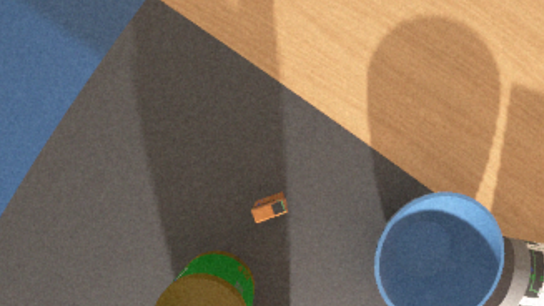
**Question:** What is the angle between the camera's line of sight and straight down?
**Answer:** 1 deg

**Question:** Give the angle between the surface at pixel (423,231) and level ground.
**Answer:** 1 deg

